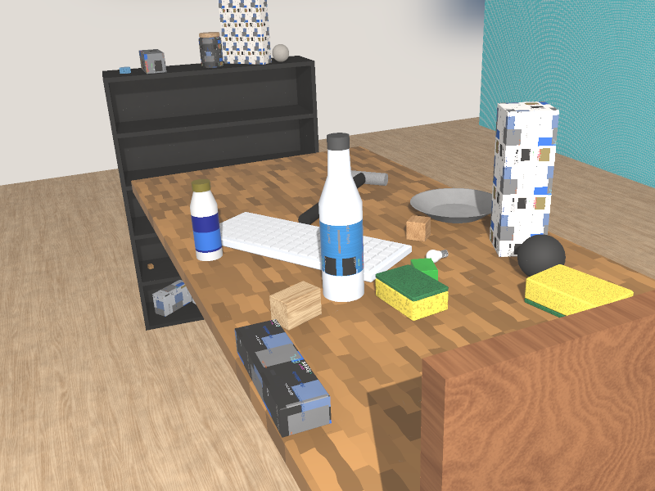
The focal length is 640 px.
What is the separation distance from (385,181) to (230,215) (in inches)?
13.81

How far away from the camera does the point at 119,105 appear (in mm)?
2558

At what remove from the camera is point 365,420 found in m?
0.664

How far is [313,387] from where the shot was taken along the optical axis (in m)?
0.661

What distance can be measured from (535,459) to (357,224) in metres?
0.555

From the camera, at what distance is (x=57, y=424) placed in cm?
213.1

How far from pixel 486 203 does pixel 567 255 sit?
243mm

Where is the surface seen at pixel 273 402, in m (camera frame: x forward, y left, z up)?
(0.652, 0.055, -0.159)

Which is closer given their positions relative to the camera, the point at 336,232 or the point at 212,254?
the point at 336,232

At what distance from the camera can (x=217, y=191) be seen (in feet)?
4.638

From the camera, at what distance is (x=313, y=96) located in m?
2.556

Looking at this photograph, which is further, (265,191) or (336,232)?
(265,191)

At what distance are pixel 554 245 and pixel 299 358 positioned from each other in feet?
1.392

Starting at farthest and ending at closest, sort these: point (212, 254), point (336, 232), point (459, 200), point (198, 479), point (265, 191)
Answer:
1. point (198, 479)
2. point (265, 191)
3. point (459, 200)
4. point (212, 254)
5. point (336, 232)

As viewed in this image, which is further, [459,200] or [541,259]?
[459,200]

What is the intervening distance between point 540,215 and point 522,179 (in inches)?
2.64

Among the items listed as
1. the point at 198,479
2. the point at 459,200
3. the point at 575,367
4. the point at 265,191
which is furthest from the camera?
the point at 198,479

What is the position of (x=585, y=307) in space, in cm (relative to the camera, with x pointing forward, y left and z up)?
(80.2, -32.1, -7.7)

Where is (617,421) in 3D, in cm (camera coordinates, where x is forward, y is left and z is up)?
(36.0, -16.2, -9.8)

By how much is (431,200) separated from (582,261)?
347 mm

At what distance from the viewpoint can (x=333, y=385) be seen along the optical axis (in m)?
0.724

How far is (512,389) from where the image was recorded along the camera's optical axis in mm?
315

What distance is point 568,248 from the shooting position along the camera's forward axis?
1.048 metres
